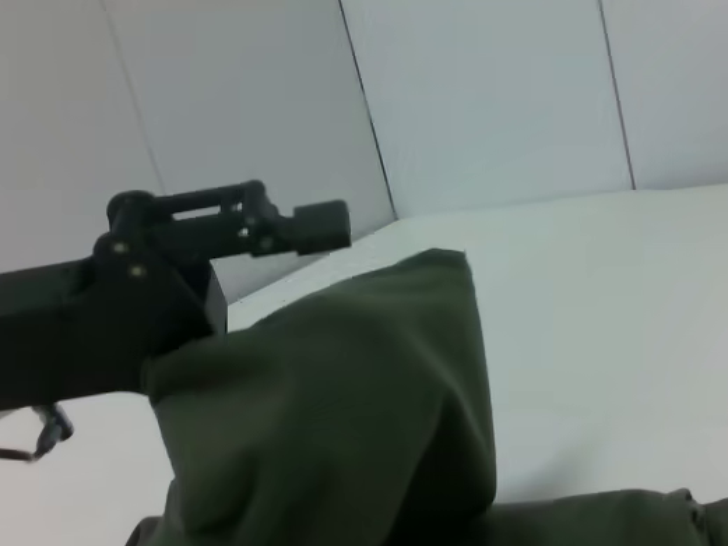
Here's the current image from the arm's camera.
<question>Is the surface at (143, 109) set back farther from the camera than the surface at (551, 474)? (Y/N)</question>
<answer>Y</answer>
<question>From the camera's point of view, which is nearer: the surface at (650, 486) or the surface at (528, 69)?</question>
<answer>The surface at (650, 486)</answer>
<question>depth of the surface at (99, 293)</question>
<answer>0.371 m</answer>
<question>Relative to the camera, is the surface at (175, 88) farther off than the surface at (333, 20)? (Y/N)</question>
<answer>N</answer>
